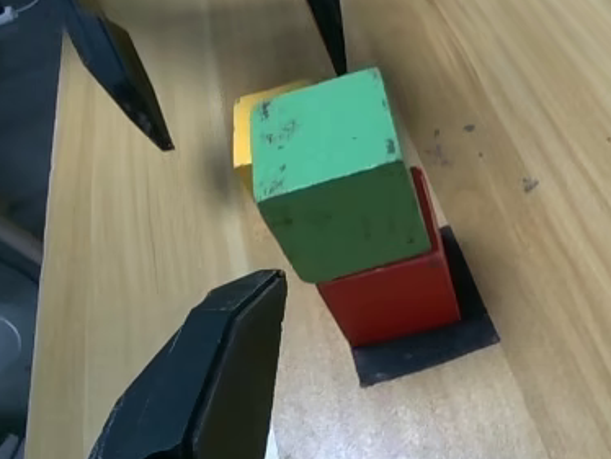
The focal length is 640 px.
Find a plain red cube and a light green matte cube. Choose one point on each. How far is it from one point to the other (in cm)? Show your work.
Plain red cube: pixel (401, 299), depth ~ 20.8 cm
Light green matte cube: pixel (335, 198), depth ~ 17.1 cm
Gap in the image plane ~ 3.3 cm
Depth gap = 20.8 - 17.1 = 3.7 cm
Total distance = sqrt(gap in the image plane**2 + depth gap**2) = sqrt(3.3**2 + 3.7**2) = 5.0 cm
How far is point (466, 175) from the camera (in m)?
0.26
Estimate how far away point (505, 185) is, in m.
0.25
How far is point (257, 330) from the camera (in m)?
0.11
